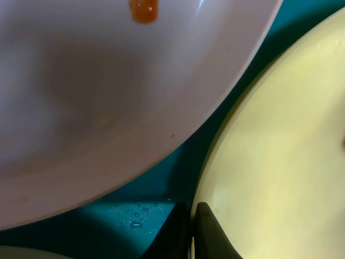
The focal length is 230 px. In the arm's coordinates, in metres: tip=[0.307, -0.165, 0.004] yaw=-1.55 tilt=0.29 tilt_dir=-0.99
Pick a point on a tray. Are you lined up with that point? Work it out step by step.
Tray: pixel (126, 215)
Where the gripper would land: (183, 199)
Gap right in the picture ~ -0.026 m
Gap up in the picture ~ -0.004 m
Picture right, in the arm's axes = (cos(yaw), sin(yaw)) = (cos(-1.55), sin(-1.55)) = (0.021, -1.000)
Picture up, in the arm's axes = (-sin(yaw), cos(yaw)) = (1.000, 0.021)
Move = gap right * picture right + gap up * picture up = -0.026 * (0.021, -1.000) + (-0.004) * (1.000, 0.021) = (-0.005, 0.026) m
Target = tip + move = (0.307, -0.165) + (-0.005, 0.026) = (0.302, -0.139) m
Length of the move = sqrt((-0.005)**2 + 0.026**2) = 0.026 m
Lined up (within 0.02 m)? 0.026 >= 0.02, so no
